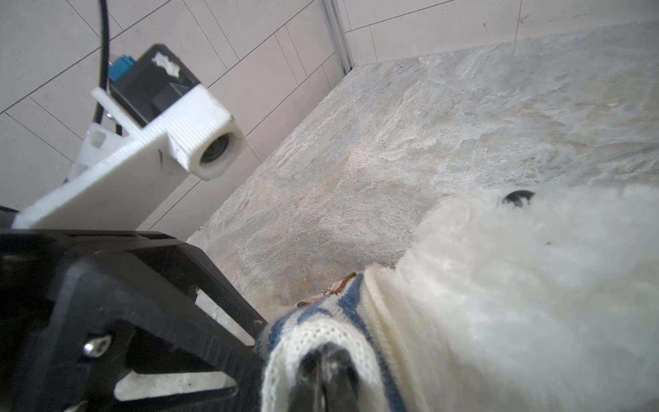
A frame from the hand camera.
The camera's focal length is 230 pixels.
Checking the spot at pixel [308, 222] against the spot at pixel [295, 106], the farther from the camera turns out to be the spot at pixel [295, 106].
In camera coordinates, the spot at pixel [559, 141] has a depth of 26.2 cm.
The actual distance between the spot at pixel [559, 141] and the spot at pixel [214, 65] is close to 59.4 cm.
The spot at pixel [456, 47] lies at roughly 49.2 cm from the camera.
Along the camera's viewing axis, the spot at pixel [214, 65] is 49.8 cm out.
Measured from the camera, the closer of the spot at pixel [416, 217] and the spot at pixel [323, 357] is the spot at pixel [323, 357].
